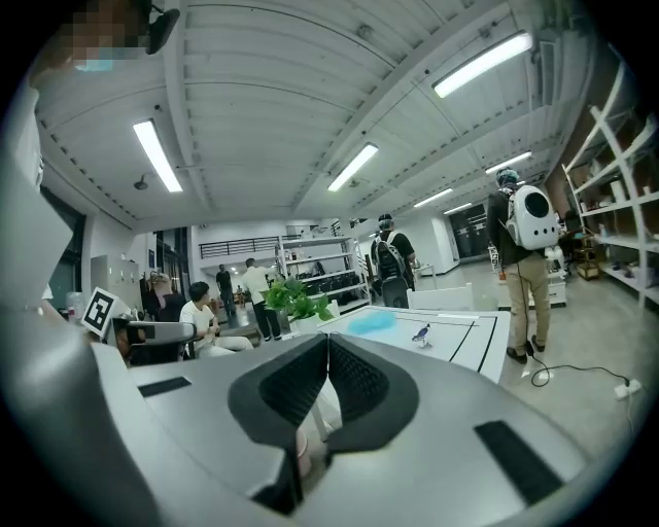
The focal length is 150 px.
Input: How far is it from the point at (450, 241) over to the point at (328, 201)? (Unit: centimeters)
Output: About 451.3 cm
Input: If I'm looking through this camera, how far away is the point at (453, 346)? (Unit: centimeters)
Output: About 34.3 cm
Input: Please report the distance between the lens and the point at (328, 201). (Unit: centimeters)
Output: About 397.8 cm
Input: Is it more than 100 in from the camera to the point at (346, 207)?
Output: Yes
